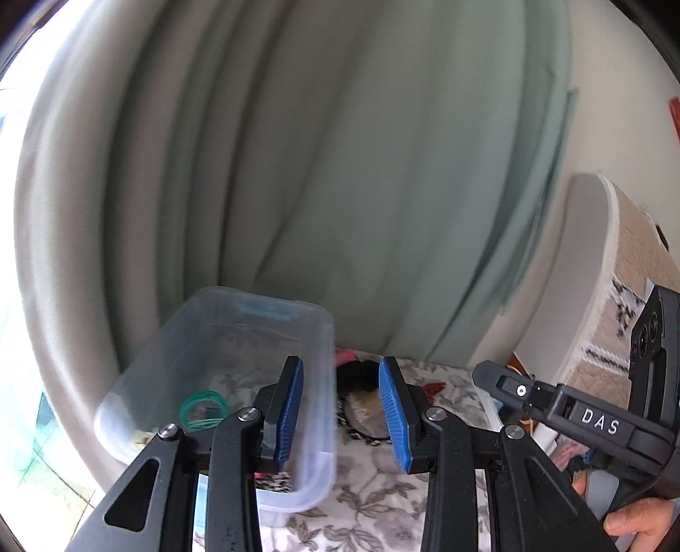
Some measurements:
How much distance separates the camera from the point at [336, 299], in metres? 0.475m
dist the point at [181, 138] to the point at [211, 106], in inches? 2.8in
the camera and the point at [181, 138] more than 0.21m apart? yep
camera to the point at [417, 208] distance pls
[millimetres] 411mm
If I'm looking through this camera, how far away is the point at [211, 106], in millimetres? 297mm
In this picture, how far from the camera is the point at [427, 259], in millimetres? 447mm
